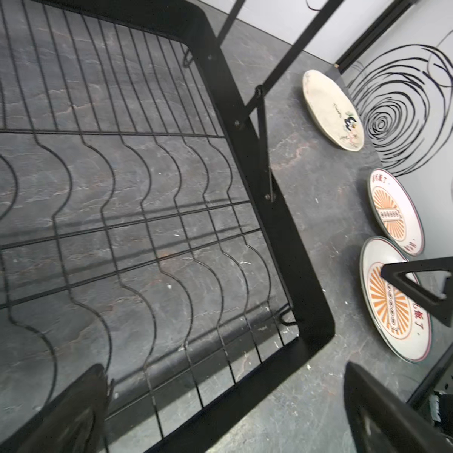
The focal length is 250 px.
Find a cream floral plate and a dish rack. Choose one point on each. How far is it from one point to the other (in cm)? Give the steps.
Cream floral plate: pixel (333, 114), depth ~ 58.7 cm
Dish rack: pixel (90, 238), depth ~ 22.7 cm
Gap in the image plane ~ 44.9 cm
Depth gap = 58.7 - 22.7 = 36.0 cm
Distance = sqrt(gap in the image plane**2 + depth gap**2) = sqrt(44.9**2 + 36.0**2) = 57.6 cm
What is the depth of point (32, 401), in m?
0.17
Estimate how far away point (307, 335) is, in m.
0.31
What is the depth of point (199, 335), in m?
0.25
